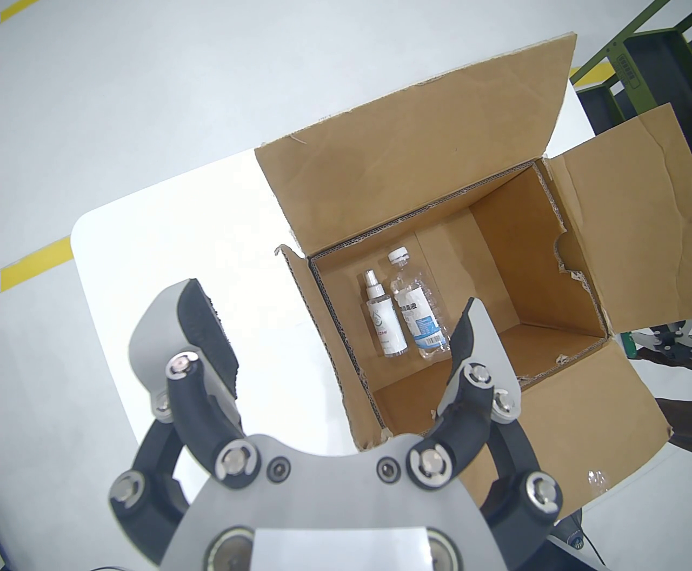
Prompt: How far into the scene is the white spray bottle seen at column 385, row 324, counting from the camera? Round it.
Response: From the lens, the white spray bottle seen at column 385, row 324 is about 40 centimetres away.

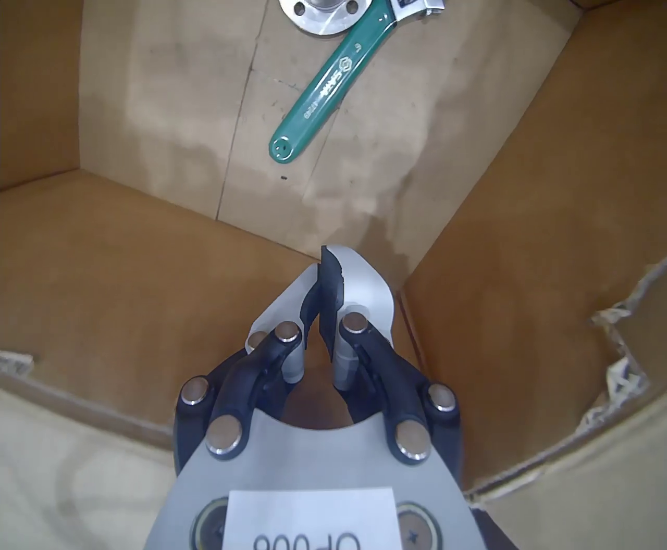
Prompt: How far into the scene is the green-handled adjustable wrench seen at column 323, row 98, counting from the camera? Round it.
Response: From the lens, the green-handled adjustable wrench seen at column 323, row 98 is about 15 centimetres away.

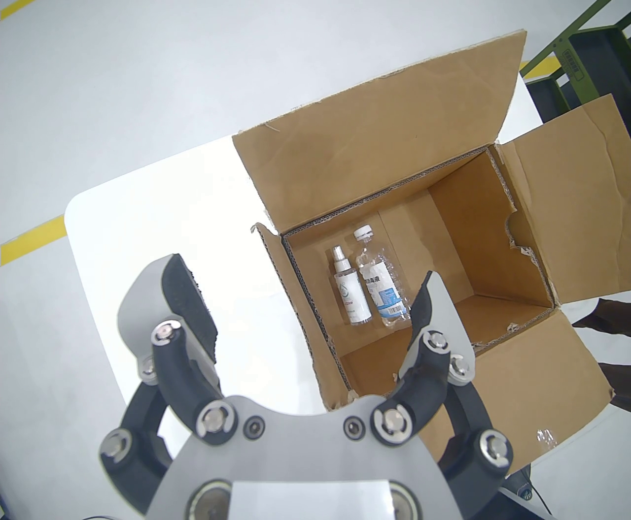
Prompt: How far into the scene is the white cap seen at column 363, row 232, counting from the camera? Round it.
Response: From the lens, the white cap seen at column 363, row 232 is about 40 centimetres away.

